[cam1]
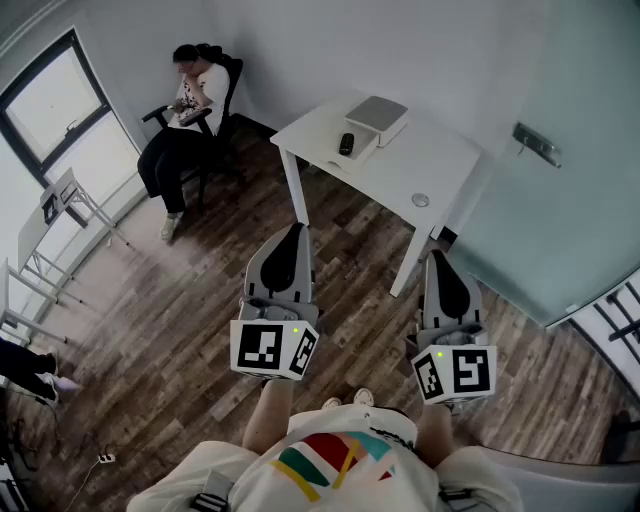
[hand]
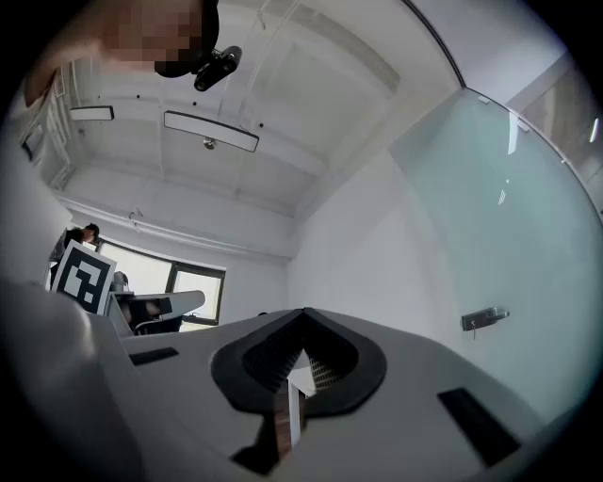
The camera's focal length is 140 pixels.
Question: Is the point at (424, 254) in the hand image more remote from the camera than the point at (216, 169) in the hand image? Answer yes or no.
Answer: No

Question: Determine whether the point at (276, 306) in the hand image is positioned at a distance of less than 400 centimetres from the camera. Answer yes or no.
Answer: Yes

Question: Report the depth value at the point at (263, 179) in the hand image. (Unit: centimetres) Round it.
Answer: 252

